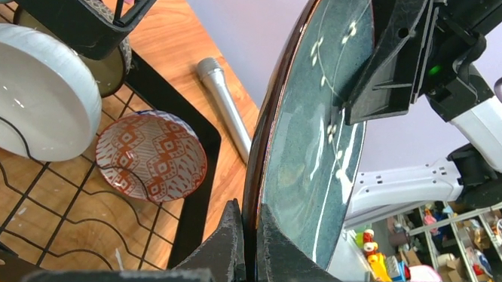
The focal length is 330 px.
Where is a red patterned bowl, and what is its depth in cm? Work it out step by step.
Position in the image: (150, 153)
Endpoints: (129, 115), (171, 199)
Size in pixels = sqrt((171 - 129)**2 + (199 - 115)**2) = 94 px
Actual size ~ 10.9 cm
Depth = focal length * actual size / size in pixels = 330 * 10.9 / 94 = 38.3 cm
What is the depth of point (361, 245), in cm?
98.0
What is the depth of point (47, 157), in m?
0.300
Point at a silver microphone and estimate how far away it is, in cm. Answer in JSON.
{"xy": [208, 68], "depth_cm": 62.1}
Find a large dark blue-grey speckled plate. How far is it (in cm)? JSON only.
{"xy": [306, 145], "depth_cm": 17.7}
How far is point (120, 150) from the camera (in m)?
0.377
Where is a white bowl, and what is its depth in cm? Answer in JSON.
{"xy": [6, 72], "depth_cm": 26.1}
